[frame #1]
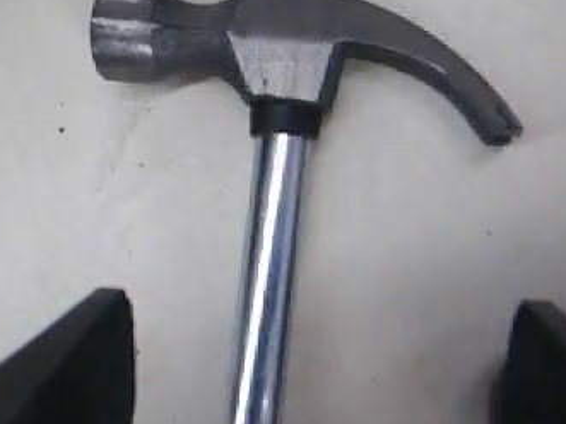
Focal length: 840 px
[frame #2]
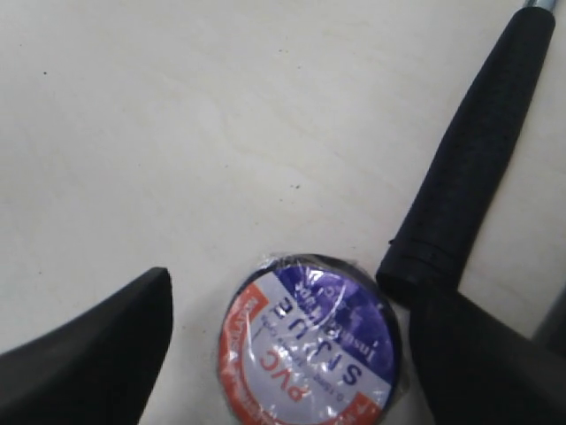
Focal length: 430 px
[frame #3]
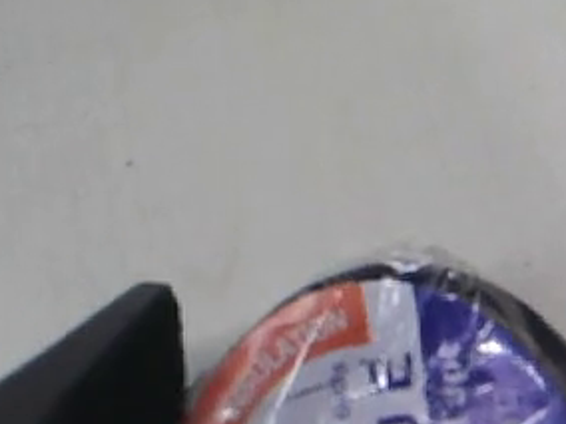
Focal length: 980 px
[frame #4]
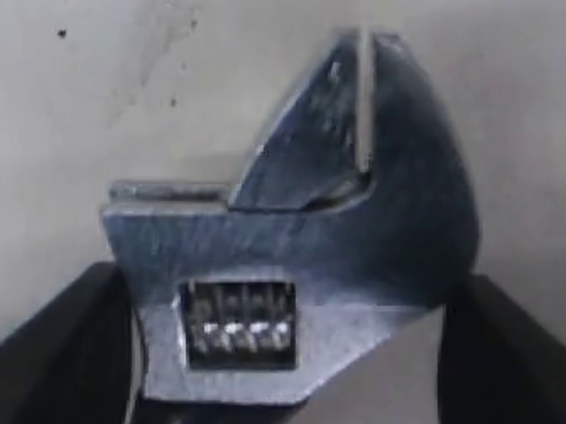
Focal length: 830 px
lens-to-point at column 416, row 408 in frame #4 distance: 15.4cm
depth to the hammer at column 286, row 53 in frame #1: 18.9cm
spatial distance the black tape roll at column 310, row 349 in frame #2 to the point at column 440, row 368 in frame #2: 3.1cm
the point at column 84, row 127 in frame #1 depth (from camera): 20.8cm
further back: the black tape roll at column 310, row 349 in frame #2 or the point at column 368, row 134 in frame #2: the point at column 368, row 134 in frame #2
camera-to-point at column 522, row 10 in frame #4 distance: 13.1cm
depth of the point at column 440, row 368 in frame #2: 10.1cm
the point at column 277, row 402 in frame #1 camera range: 19.4cm
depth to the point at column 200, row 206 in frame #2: 16.3cm
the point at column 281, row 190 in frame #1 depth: 19.5cm
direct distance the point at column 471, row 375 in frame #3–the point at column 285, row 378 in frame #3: 2.0cm
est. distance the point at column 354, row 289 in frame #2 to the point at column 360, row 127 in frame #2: 7.7cm
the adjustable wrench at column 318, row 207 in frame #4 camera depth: 11.4cm
